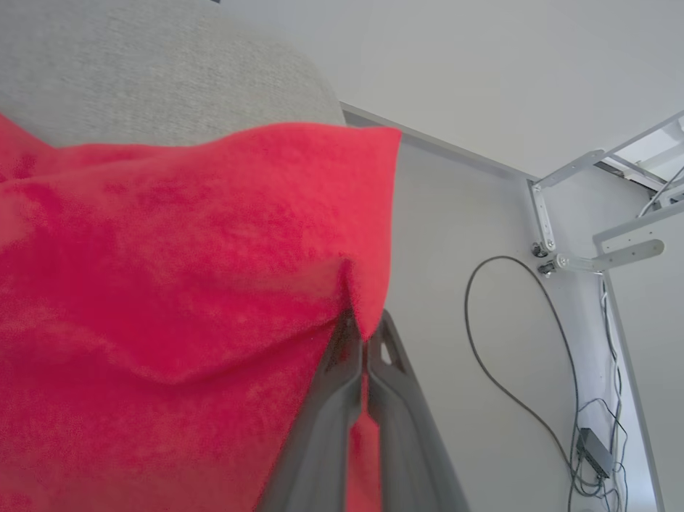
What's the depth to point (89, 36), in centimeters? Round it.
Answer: around 23 centimeters
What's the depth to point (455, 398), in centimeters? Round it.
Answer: around 60 centimeters
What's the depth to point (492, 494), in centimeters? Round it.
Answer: around 58 centimeters
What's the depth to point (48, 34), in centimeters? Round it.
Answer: around 22 centimeters
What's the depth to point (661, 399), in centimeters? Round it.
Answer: around 60 centimeters
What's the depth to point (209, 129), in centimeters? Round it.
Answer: around 25 centimeters
